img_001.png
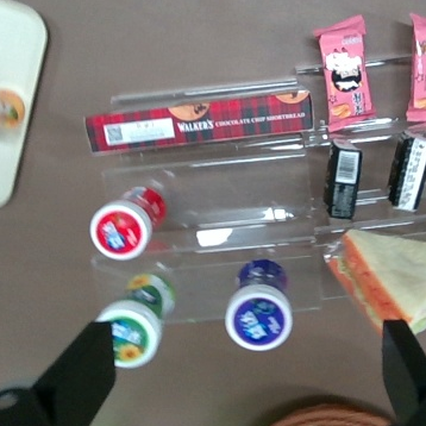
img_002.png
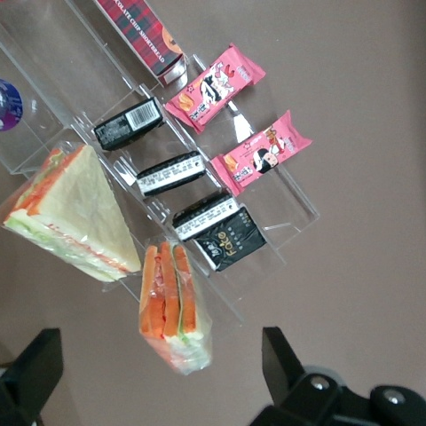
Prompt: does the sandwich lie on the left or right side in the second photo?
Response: left

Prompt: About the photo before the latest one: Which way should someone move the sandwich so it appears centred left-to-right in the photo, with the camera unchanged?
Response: left

